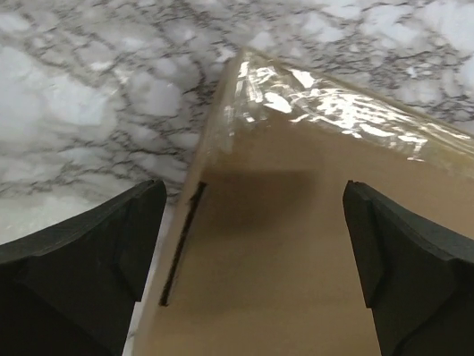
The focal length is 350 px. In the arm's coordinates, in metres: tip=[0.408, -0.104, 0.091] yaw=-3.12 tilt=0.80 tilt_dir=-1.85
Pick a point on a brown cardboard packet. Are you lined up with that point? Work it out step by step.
Brown cardboard packet: pixel (267, 283)
Where the gripper would land, going straight down: (247, 184)
Error right in the image ≈ 0.010 m
Error up in the image ≈ -0.050 m
Image right, in the arm's axes = (cos(yaw), sin(yaw)) = (cos(-3.12), sin(-3.12)) = (-1.000, -0.022)
Image up, in the arm's axes = (-sin(yaw), cos(yaw)) = (0.022, -1.000)
Move = error right × image right + error up × image up = 0.010 × (-1.000, -0.022) + (-0.050) × (0.022, -1.000) = (-0.011, 0.050) m
New position = tip + move = (0.408, -0.104) + (-0.011, 0.050) = (0.397, -0.054) m
Distance to move = √((-0.011)² + 0.050²) = 0.051 m
Lined up (within 0.02 m)? 0.051 ≥ 0.02, so no
